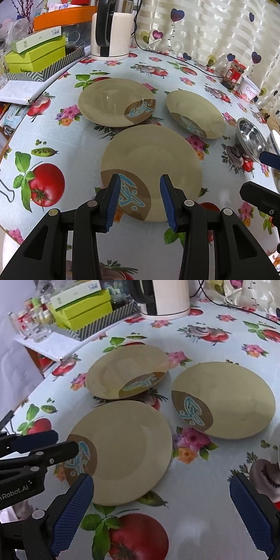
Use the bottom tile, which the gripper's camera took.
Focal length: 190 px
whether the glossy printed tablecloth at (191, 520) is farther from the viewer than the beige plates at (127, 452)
no
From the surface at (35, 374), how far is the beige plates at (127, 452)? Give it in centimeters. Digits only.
109.8
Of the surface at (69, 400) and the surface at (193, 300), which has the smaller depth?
surface at (69, 400)
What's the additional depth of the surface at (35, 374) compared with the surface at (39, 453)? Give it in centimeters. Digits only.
90.2
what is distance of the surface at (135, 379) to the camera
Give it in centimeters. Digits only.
30.5
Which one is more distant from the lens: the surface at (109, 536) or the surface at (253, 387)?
surface at (253, 387)
